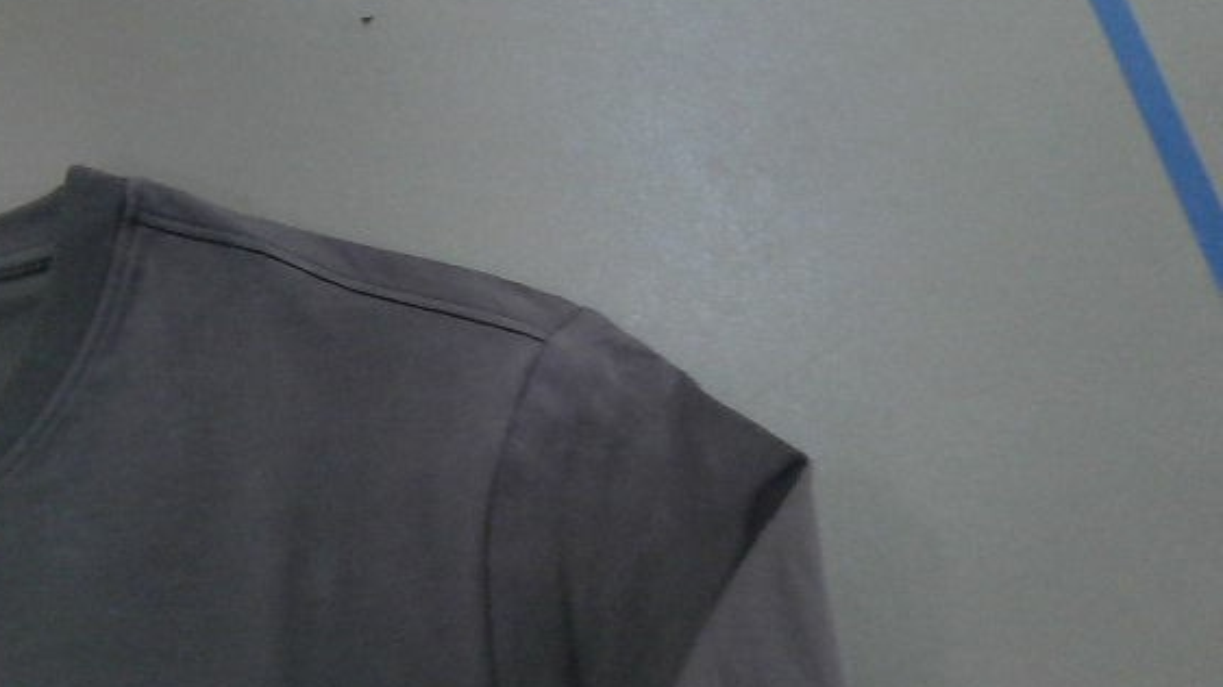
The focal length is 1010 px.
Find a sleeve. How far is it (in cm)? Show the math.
Pixel: (673, 551)
Endpoints: (563, 642), (827, 615)
Span in pixels = sqrt((827 - 563)^2 + (642 - 615)^2) = 265 px
Physical span ≈ 6.2 cm
Distance = focal length * physical span / span in pixels = 1010 * 6.2 / 265 = 23.6 cm
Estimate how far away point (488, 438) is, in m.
0.260
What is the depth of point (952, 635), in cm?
23.4
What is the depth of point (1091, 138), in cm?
27.7
